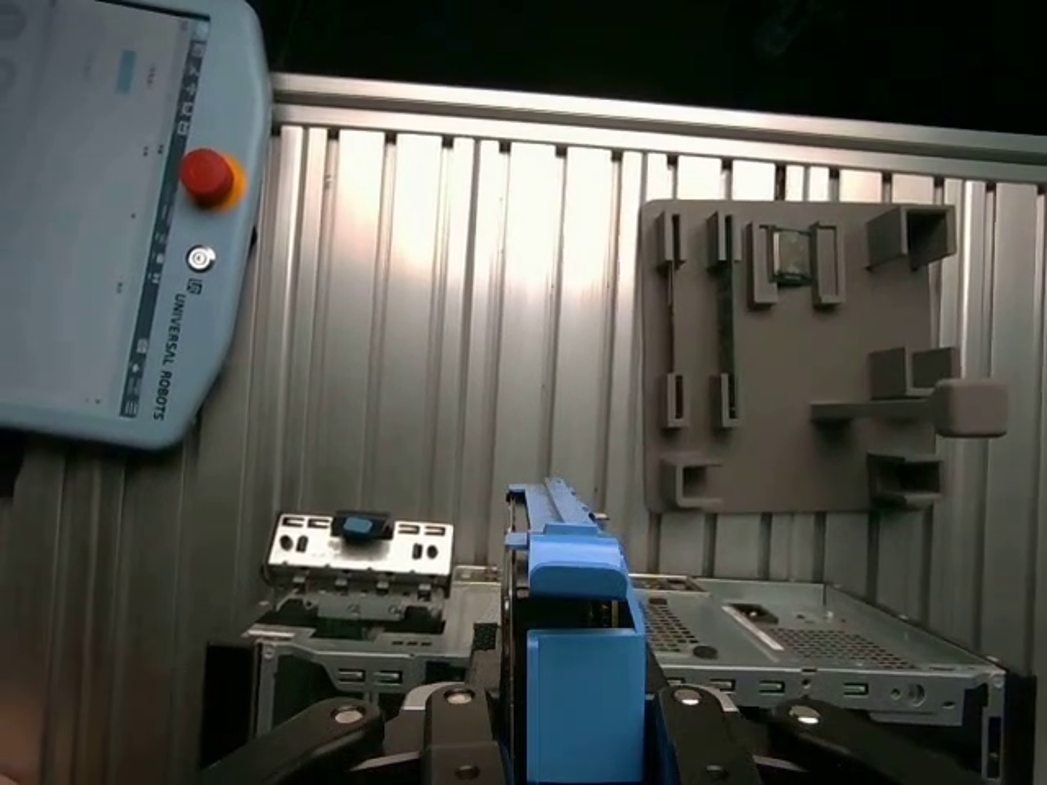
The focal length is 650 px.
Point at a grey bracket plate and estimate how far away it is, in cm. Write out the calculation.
Location: (732, 440)
Opposite edges: (797, 205), (797, 511)
Apparent size = 511 - 205 = 306 px
Real size ≈ 21.6 cm
Distance from the camera = focal length * real size / apparent size = 650 * 21.6 / 306 = 45.9 cm
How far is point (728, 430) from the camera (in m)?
0.45
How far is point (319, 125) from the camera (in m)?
0.45
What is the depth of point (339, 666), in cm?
26.7
